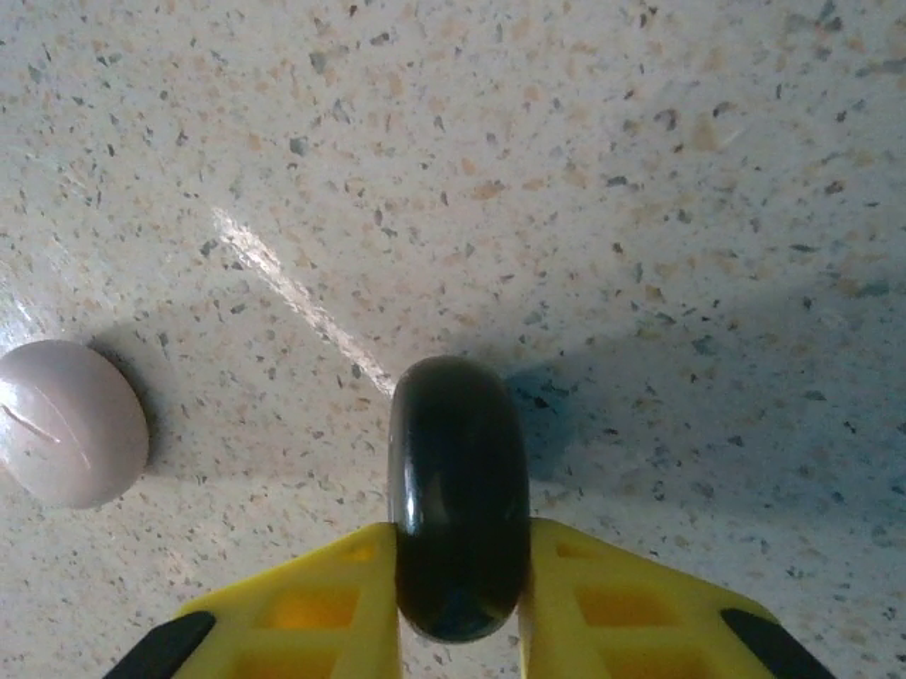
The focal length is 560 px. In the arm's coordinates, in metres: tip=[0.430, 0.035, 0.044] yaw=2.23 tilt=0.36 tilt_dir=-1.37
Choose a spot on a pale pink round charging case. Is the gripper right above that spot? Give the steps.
Pale pink round charging case: pixel (70, 422)
Where the gripper would land: (463, 550)
Offset right in the picture ≈ -0.112 m
Offset up in the picture ≈ 0.001 m
Picture right, in the arm's axes = (cos(yaw), sin(yaw)) = (cos(2.23), sin(2.23)) = (-0.612, 0.790)
Picture up, in the arm's axes = (-sin(yaw), cos(yaw)) = (-0.790, -0.612)
Move = offset right × picture right + offset up × picture up = -0.112 × (-0.612, 0.790) + 0.001 × (-0.790, -0.612) = (0.068, -0.089) m
Target = tip + move = (0.430, 0.035) + (0.068, -0.089) = (0.498, -0.054) m
Distance to move = √(0.068² + (-0.089)²) = 0.112 m
Lined up (within 0.02 m)? 0.112 ≥ 0.02, so no
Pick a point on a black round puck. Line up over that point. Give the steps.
Black round puck: pixel (456, 495)
Where the gripper would land: (463, 550)
Offset right in the picture ≈ 0.002 m
Offset up in the picture ≈ 0.015 m
Picture right, in the arm's axes = (cos(yaw), sin(yaw)) = (cos(2.23), sin(2.23)) = (-0.612, 0.790)
Picture up, in the arm's axes = (-sin(yaw), cos(yaw)) = (-0.790, -0.612)
Move = offset right × picture right + offset up × picture up = 0.002 × (-0.612, 0.790) + 0.015 × (-0.790, -0.612) = (-0.013, -0.008) m
Target = tip + move = (0.430, 0.035) + (-0.013, -0.008) = (0.417, 0.027) m
Distance to move = √((-0.013)² + (-0.008)²) = 0.015 m
Lined up before the move (within 0.02 m)? 0.015 < 0.02, so yes
